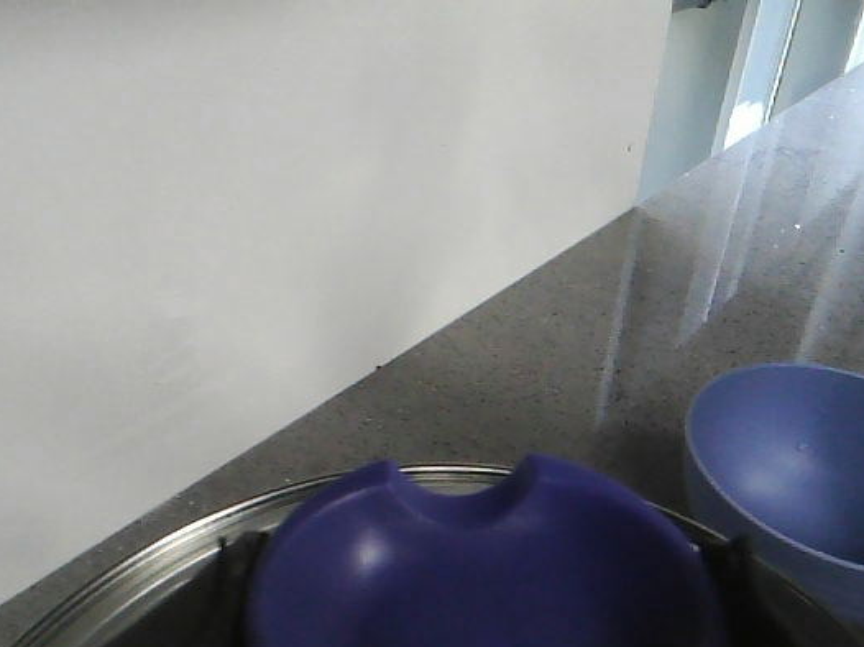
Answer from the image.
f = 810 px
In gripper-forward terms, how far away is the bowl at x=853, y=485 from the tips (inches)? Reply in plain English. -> Something like 11 inches.
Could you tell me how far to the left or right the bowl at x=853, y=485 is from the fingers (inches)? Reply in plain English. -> Best guess: 8 inches right.
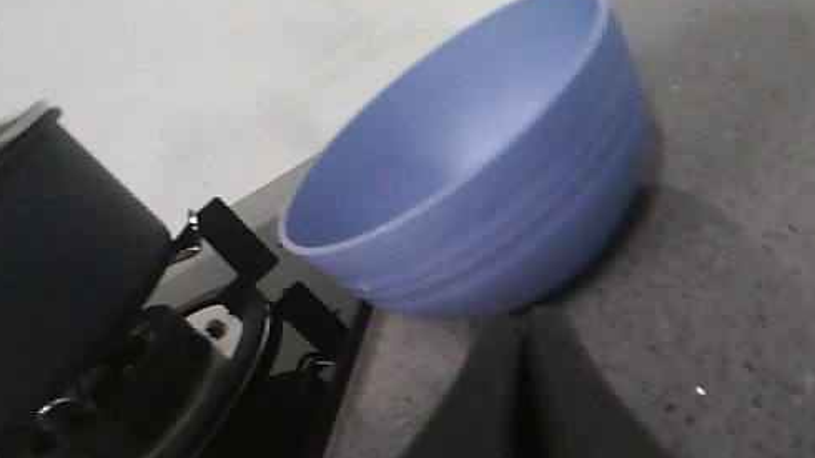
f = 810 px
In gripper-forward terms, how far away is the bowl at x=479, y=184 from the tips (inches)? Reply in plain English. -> Something like 4 inches.
